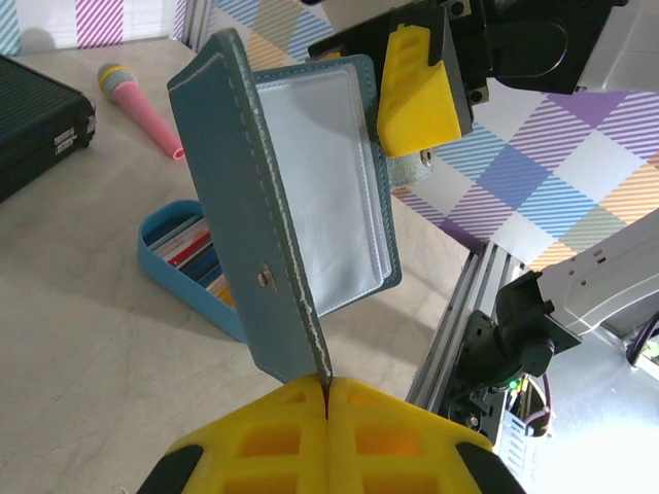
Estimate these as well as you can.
how far away is the spot at pixel (626, 321) from the camera in this shot
Give it in meters.
=> 0.70
I want to know how far the pink microphone at (139, 108) is from the camera. Give it in meters.
=> 0.56
From where this photo was taken, how far away is the pale inner pockets at (330, 175)? Give it in meters.
=> 0.15
Measure how much further back the credit cards at (191, 247) is relative to the spot at pixel (374, 210). Give it in meters.
=> 0.28
Quick one: how much further out is the spot at pixel (536, 172) than the blue oval tray at (165, 278)? Give it in meters.
=> 0.27
From where the camera stands, is the spot at pixel (509, 63) or the spot at pixel (299, 27) closer?
=> spot at pixel (509, 63)
What distance separates the pale inner pockets at (330, 175) from the blue oval tray at (165, 278)? Give it in meters.
=> 0.31
Which one is farther, camera-wise: the spot at pixel (47, 290) or the spot at pixel (447, 245)?
=> spot at pixel (447, 245)
